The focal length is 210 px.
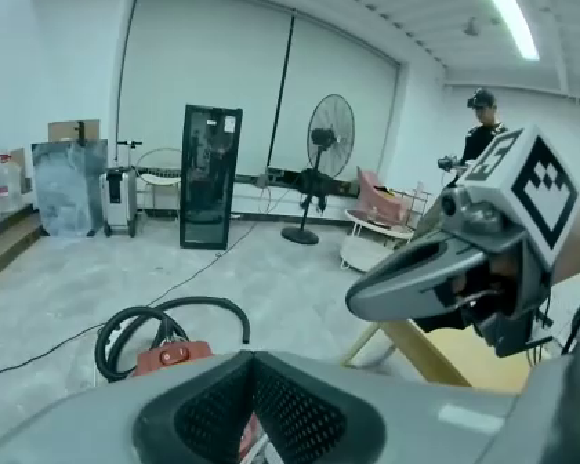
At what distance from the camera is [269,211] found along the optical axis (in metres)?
2.64

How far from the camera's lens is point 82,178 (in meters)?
1.16

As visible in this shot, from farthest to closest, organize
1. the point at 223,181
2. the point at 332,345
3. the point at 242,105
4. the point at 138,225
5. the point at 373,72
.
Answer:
the point at 373,72, the point at 242,105, the point at 138,225, the point at 223,181, the point at 332,345

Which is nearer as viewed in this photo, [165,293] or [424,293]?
[424,293]

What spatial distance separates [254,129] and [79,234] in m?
2.22

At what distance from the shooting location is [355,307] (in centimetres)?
15.6

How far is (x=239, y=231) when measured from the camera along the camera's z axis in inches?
85.86

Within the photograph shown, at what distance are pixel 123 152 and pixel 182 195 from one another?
3.910 feet

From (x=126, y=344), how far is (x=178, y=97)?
2.42m

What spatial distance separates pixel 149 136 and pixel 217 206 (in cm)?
136.5

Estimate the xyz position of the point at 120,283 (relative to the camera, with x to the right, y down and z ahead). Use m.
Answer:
(-1.013, 0.307, 0.979)

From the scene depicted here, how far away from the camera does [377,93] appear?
2853mm

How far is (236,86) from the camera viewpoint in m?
2.11

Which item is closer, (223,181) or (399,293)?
(399,293)

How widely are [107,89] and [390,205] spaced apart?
335.7 cm

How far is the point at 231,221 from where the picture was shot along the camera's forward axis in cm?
240.7

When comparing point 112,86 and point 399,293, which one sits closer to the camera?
point 399,293

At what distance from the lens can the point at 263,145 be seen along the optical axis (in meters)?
2.53

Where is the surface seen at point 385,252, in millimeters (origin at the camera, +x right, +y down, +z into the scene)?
(932, 184, 1980)

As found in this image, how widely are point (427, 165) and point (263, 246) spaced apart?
3491mm

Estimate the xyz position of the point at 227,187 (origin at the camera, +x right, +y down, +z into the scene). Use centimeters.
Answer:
(-47.2, -35.1, 153.0)

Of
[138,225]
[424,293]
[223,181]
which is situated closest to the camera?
[424,293]

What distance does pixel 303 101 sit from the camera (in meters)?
2.49
